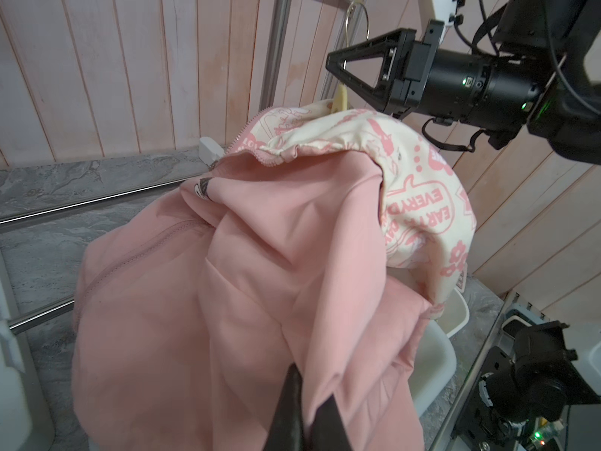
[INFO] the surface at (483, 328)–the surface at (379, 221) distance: 52 cm
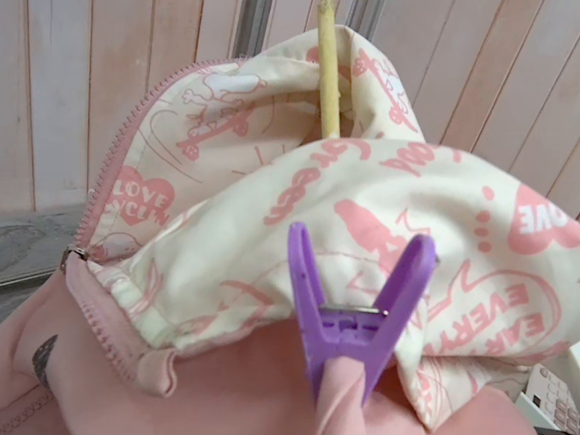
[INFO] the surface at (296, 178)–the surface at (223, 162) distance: 7 cm
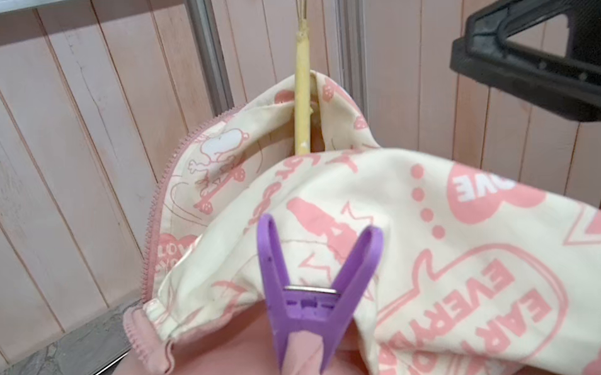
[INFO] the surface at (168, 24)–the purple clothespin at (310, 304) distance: 61 cm
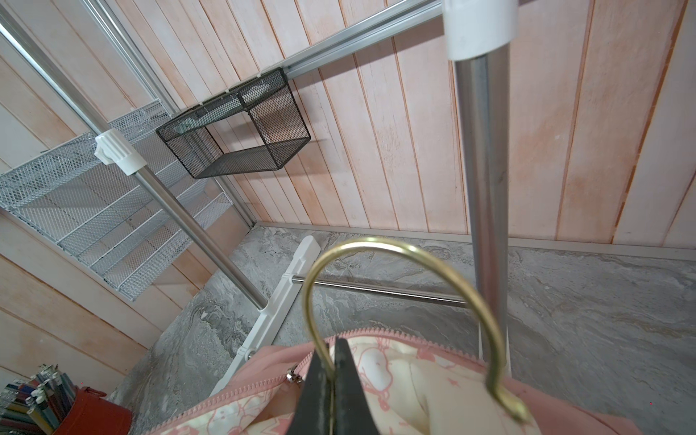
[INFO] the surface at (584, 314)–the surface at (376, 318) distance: 28 cm
